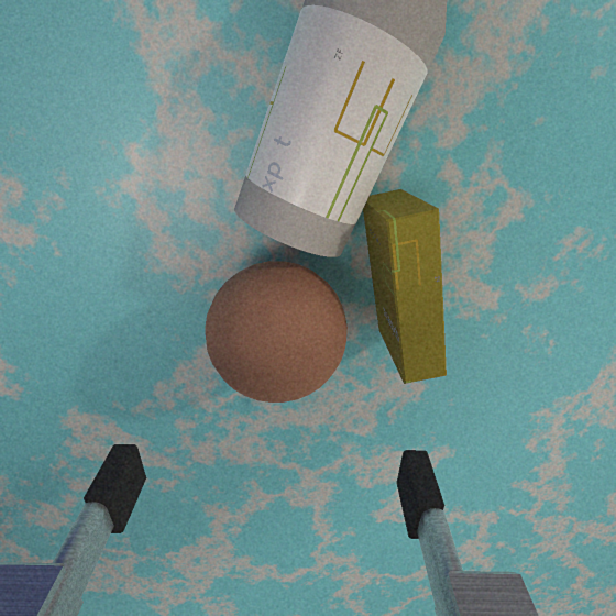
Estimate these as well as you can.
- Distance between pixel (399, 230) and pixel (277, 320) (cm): 5.8 centimetres
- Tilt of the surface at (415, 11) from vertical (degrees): 71 degrees
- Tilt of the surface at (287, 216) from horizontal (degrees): 12 degrees
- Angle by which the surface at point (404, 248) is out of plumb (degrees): 90 degrees
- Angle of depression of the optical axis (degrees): 64 degrees
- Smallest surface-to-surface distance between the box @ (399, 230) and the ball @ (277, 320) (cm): 2.0 centimetres
